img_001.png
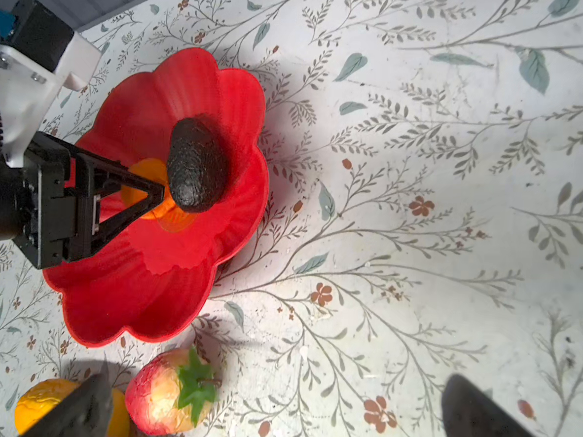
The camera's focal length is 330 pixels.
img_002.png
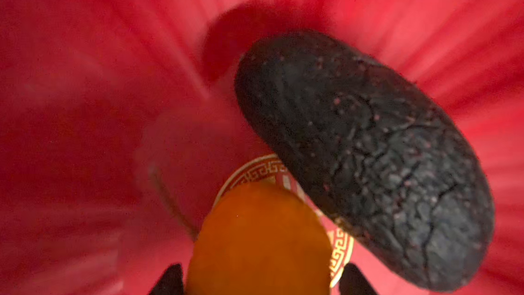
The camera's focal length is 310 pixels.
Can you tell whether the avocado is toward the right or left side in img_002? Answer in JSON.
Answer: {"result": "right"}
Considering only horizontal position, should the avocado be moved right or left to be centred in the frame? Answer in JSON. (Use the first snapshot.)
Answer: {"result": "right"}
